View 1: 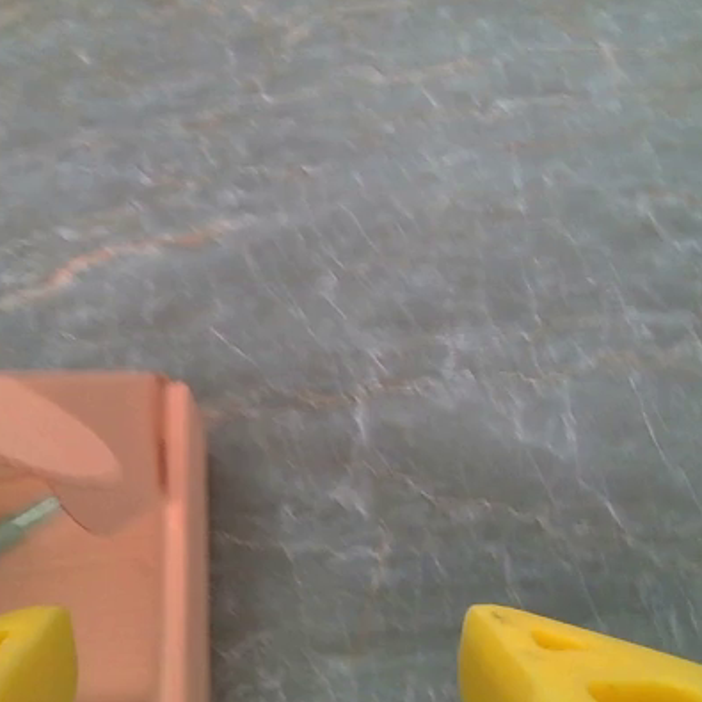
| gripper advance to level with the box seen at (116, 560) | 11.7 cm |
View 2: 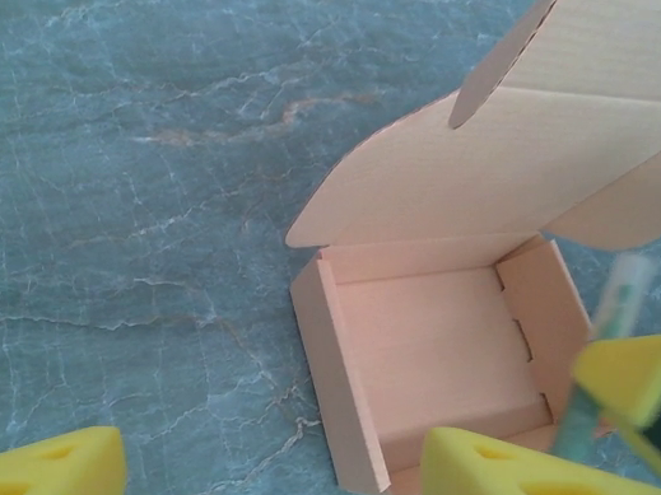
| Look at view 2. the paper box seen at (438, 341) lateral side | right |
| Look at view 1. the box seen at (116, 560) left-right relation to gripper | left |
